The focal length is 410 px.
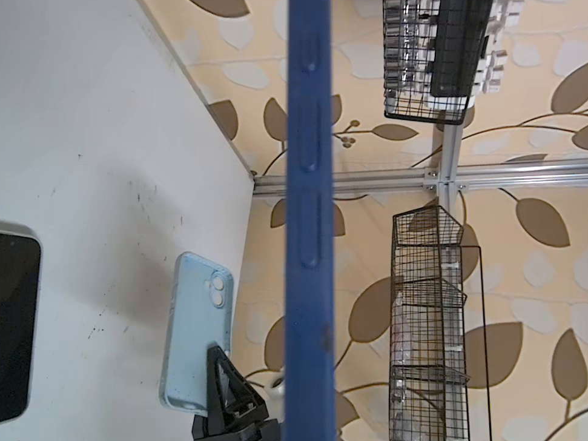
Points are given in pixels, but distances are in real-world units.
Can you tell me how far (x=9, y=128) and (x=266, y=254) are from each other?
1.854 ft

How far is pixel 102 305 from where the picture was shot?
458 mm

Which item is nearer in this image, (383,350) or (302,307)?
(302,307)

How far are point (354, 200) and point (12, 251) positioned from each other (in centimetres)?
65.9

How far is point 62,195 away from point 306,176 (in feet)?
1.372

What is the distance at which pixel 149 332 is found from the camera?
531 mm

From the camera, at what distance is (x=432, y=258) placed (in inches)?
28.77

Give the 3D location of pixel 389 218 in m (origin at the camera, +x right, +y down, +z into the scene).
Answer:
(0.203, 0.001, 0.849)

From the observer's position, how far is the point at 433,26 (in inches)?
14.71

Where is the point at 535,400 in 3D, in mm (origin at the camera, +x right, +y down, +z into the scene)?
(395, 276, 626)

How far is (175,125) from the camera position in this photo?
0.615 metres

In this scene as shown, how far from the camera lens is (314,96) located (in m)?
0.074

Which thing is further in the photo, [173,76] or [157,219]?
[173,76]

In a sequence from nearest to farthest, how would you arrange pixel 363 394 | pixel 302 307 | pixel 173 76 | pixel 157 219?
pixel 302 307 → pixel 157 219 → pixel 173 76 → pixel 363 394

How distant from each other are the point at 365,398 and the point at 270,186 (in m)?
0.467

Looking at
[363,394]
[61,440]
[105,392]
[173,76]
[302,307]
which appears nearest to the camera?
[302,307]

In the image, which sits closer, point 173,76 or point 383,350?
point 173,76

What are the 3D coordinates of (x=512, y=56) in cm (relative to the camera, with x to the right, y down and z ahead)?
(31.3, -21.6, 58.9)

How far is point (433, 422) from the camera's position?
0.592m

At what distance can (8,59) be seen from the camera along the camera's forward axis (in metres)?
0.375

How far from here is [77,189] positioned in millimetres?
435

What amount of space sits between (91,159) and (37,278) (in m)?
0.139

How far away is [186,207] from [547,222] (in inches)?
25.76
